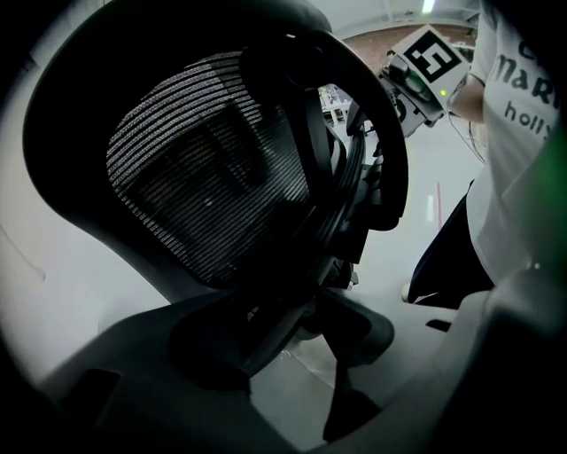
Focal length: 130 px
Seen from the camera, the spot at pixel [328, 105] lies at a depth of 191 cm.
